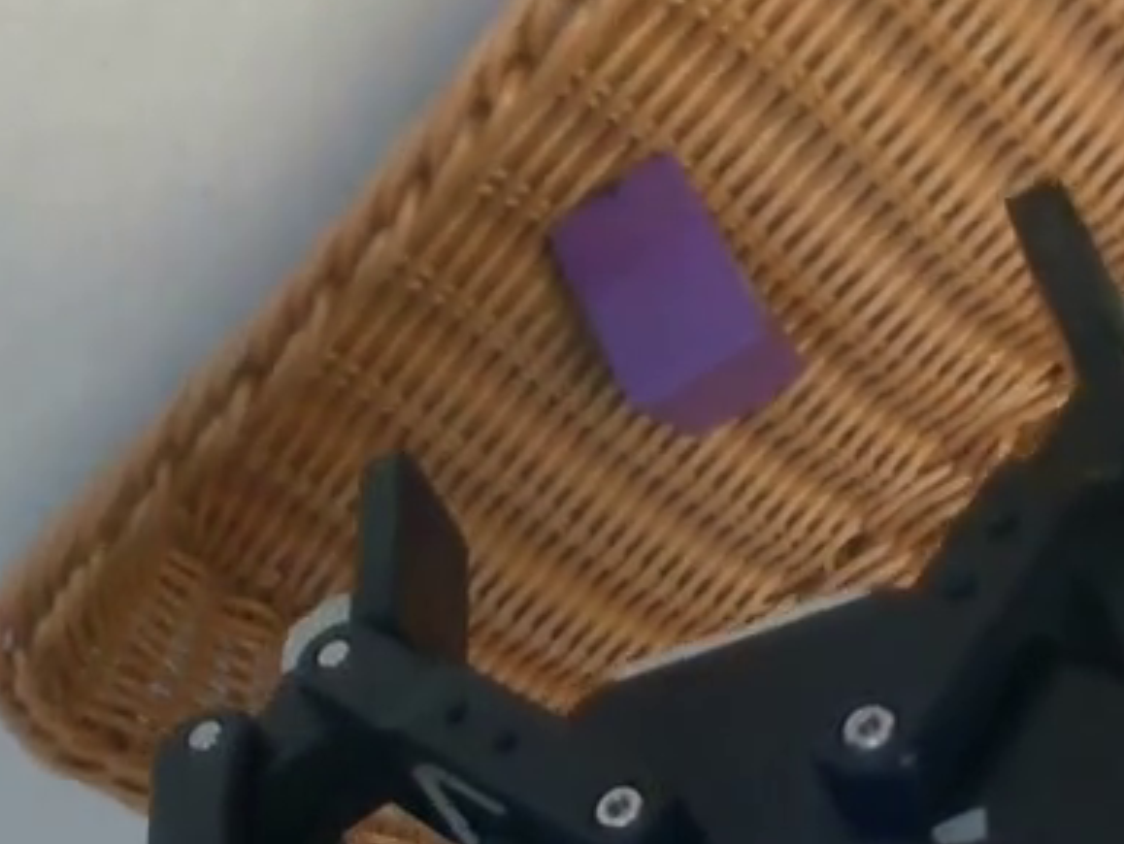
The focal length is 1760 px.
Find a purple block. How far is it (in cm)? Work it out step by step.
Pixel: (694, 347)
Endpoints: (598, 192), (738, 418)
Size in the image = √((738 - 598)² + (418 - 192)²) = 266 px
True size ≈ 5.7 cm
Depth = focal length · true size / size in the image = 1760 · 5.7 / 266 = 37.7 cm
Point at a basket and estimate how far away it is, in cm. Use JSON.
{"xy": [863, 68], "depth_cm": 34.8}
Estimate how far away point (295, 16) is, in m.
0.345
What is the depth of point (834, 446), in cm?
39.9
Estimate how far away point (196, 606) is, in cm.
40.1
